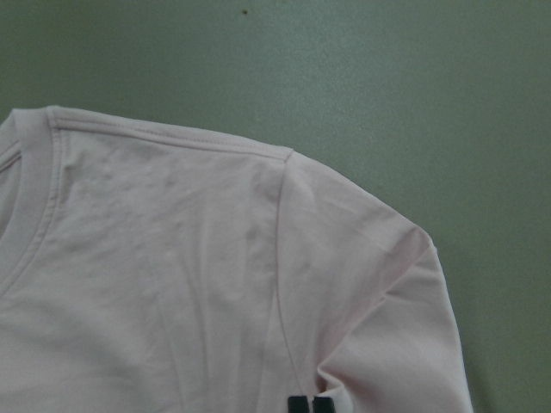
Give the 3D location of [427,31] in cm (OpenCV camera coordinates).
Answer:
(8.6, -9.9, 22.7)

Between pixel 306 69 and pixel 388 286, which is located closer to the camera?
pixel 388 286

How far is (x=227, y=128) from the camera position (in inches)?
8.55

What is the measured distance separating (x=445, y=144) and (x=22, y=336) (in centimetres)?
23.5

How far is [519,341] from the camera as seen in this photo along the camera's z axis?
0.185 m

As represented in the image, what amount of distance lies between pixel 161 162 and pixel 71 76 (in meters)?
0.078

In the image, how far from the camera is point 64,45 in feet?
0.766

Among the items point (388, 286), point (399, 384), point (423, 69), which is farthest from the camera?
point (423, 69)

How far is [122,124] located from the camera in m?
0.219

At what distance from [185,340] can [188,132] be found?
10.8 centimetres

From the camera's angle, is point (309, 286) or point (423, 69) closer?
point (309, 286)

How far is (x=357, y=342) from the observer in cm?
18.0

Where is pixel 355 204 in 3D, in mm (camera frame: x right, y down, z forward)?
(40, 0, 204)

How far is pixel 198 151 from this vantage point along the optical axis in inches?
8.43

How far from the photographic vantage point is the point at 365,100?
0.218 m

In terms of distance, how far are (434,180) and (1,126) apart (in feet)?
0.783

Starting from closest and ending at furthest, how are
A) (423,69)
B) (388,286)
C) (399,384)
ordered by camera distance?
(399,384) < (388,286) < (423,69)

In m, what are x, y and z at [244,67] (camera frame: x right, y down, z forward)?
(-0.018, -0.078, 0.226)

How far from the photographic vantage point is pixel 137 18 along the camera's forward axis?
23.6cm

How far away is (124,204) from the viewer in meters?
0.208

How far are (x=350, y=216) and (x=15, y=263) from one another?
6.79 inches

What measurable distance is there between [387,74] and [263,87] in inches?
2.75
